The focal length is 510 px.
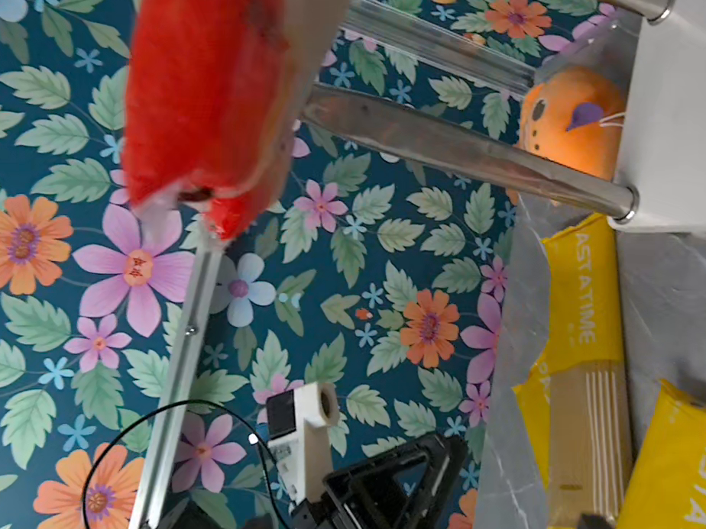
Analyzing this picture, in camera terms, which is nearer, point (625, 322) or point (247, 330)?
point (625, 322)

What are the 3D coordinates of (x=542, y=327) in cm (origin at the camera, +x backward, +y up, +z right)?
(-58.2, -6.9, 22.7)

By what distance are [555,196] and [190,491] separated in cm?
54.7

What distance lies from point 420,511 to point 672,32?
384 mm

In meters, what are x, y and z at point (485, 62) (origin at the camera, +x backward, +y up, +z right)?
(-0.750, 0.290, 0.206)

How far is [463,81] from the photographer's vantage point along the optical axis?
775 mm

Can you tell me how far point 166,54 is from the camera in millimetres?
96

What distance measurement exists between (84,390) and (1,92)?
1.095 ft

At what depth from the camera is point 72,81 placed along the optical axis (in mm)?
654

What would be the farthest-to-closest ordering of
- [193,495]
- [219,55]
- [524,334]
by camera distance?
1. [193,495]
2. [524,334]
3. [219,55]

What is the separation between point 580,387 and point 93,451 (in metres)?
0.544

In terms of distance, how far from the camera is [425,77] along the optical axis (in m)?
0.761

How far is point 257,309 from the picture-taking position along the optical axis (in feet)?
2.271

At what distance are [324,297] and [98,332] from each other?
0.884 ft

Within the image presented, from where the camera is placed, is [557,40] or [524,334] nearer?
[524,334]

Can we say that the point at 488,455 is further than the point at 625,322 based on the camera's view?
Yes

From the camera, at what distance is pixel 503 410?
2.063 feet

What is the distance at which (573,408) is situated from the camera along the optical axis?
0.447m

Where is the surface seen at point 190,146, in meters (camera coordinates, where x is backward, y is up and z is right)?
(-0.099, 0.021, -0.029)

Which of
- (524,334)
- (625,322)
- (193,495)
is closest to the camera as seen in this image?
(625,322)

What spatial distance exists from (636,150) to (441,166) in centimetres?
17.1

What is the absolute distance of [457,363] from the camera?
0.747 meters

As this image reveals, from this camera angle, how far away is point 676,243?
0.411 meters
